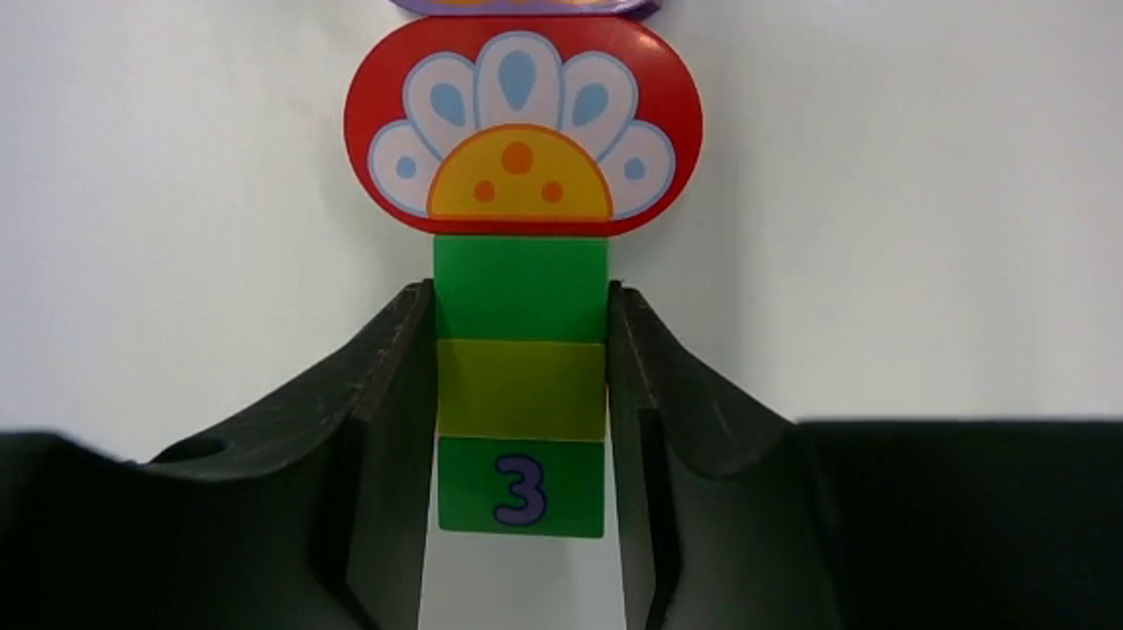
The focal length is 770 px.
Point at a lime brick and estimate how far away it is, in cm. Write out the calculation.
Position in the image: (503, 389)
Edges: (519, 439), (523, 343)
Apparent size = √((523 − 519)² + (439 − 343)²) = 96 px
Actual size ≈ 1.8 cm
Depth = focal length × actual size / apparent size = 770 × 1.8 / 96 = 14.4 cm
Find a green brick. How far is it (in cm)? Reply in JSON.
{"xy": [538, 487], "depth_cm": 14.5}
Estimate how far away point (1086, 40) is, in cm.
17.1
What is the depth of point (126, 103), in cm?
16.5
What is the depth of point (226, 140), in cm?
16.6
